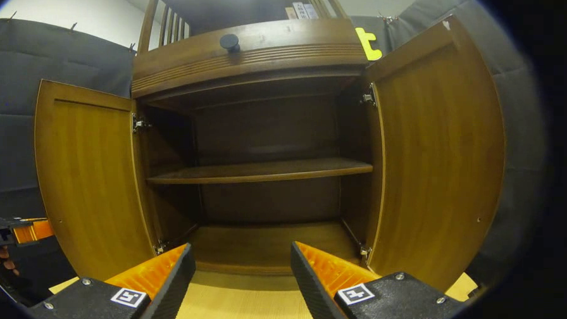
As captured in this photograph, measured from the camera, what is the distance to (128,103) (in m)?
0.35

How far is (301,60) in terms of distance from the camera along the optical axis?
1.139ft

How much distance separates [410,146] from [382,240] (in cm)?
22.2

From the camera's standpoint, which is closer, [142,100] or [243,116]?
[142,100]

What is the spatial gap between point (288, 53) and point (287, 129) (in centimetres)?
37.5

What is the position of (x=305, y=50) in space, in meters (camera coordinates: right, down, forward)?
(0.054, -0.240, 0.347)

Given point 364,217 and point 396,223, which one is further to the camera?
point 364,217

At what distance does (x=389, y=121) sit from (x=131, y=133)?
0.53m

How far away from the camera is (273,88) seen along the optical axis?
0.44m

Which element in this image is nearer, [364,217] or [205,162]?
[364,217]

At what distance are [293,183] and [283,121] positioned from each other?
25.6cm

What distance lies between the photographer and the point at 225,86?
36.8 centimetres

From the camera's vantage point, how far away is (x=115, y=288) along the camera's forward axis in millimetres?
50

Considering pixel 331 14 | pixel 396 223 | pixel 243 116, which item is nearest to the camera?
pixel 396 223

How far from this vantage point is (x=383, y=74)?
0.30m

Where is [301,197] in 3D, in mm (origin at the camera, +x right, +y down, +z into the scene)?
(72, 161, 761)

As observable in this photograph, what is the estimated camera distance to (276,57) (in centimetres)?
34.7

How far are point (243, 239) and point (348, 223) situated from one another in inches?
14.01

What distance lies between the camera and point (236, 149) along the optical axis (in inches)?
28.04

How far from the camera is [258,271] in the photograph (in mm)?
455

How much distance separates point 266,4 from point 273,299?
3.664 ft

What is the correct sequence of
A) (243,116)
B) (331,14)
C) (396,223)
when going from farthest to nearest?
(243,116) → (331,14) → (396,223)

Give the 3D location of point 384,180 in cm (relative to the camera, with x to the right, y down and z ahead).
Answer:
(20.0, 4.5, 36.3)
